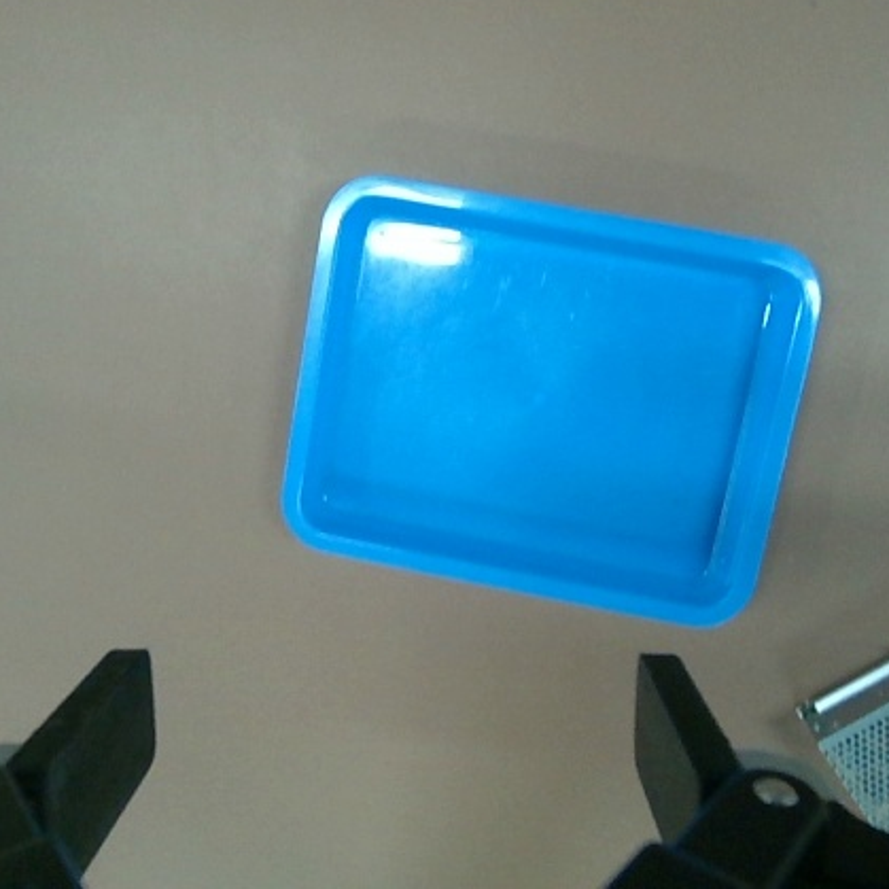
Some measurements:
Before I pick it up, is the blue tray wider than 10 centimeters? yes
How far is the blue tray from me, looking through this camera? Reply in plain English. Depth: 58.4 centimeters.
